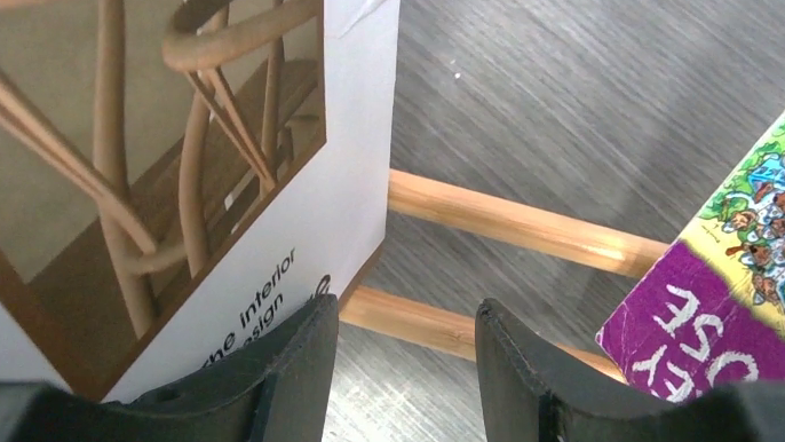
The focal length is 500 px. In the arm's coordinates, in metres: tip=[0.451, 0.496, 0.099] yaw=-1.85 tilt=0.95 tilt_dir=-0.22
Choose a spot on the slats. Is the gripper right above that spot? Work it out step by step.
Slats: pixel (508, 229)
Going straight down, the gripper lands at: (416, 299)
Error right in the image ≈ 0.035 m
Error up in the image ≈ 0.027 m
Image right, in the arm's axes = (cos(yaw), sin(yaw)) = (cos(-1.85), sin(-1.85)) = (-0.276, -0.961)
Image up, in the arm's axes = (-sin(yaw), cos(yaw)) = (0.961, -0.276)
Move = error right × image right + error up × image up = 0.035 × (-0.276, -0.961) + 0.027 × (0.961, -0.276) = (0.016, -0.041) m
New position = tip + move = (0.451, 0.496) + (0.016, -0.041) = (0.467, 0.455) m
Length of the move = √(0.016² + (-0.041)²) = 0.044 m
Lined up (within 0.02 m)? 0.044 ≥ 0.02, so no
